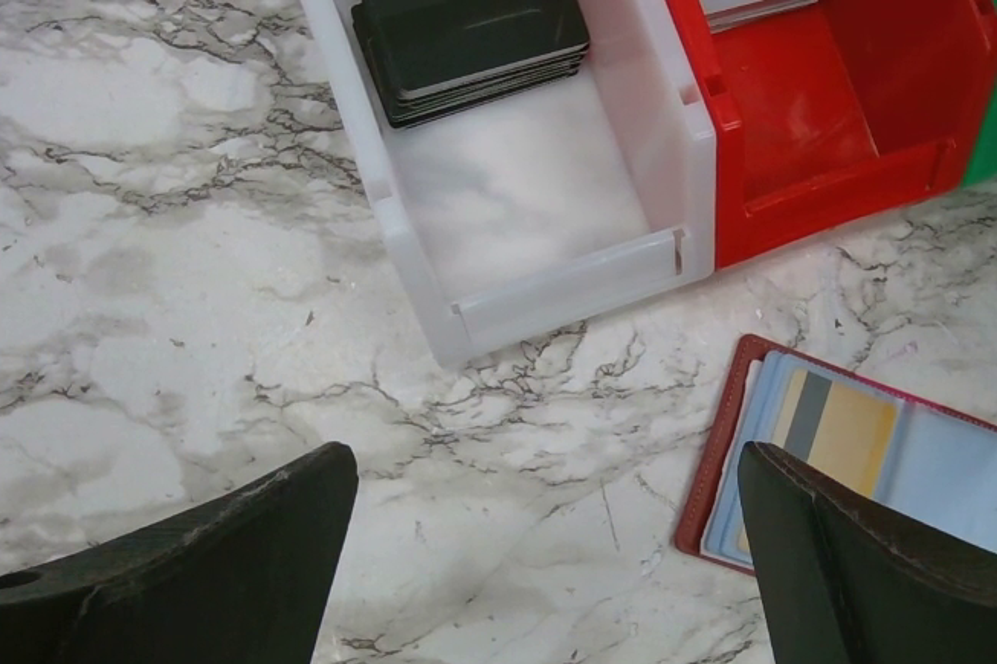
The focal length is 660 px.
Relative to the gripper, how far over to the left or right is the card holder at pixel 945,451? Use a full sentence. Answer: The lateral move that lines the hand up with the card holder at pixel 945,451 is 17.9 cm to the right.
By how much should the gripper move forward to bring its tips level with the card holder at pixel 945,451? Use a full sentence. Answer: The forward distance from the fingertips along the gripper's axis to the card holder at pixel 945,451 is 8.8 cm.
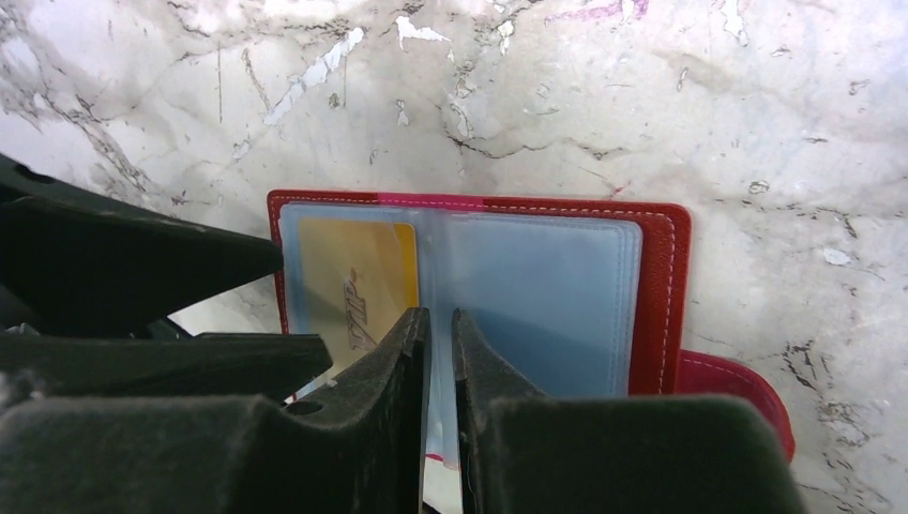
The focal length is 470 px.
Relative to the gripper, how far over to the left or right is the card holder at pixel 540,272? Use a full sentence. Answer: The lateral move that lines the hand up with the card holder at pixel 540,272 is 3.1 cm to the right.
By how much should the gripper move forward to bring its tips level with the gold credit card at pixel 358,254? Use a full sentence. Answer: The forward distance from the fingertips along the gripper's axis to the gold credit card at pixel 358,254 is 3.2 cm.
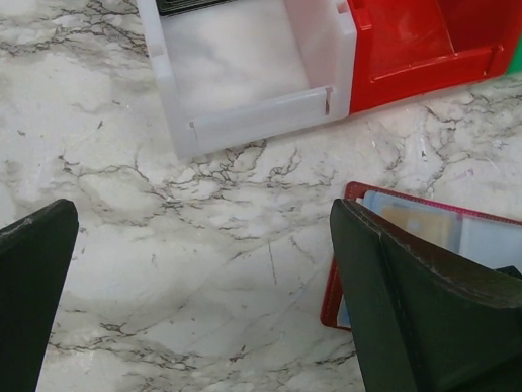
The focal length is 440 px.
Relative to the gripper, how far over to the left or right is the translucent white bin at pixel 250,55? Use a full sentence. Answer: The lateral move that lines the hand up with the translucent white bin at pixel 250,55 is 2.6 cm to the right.
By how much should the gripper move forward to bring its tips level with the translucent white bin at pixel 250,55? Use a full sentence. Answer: The forward distance from the fingertips along the gripper's axis to the translucent white bin at pixel 250,55 is 18.6 cm.
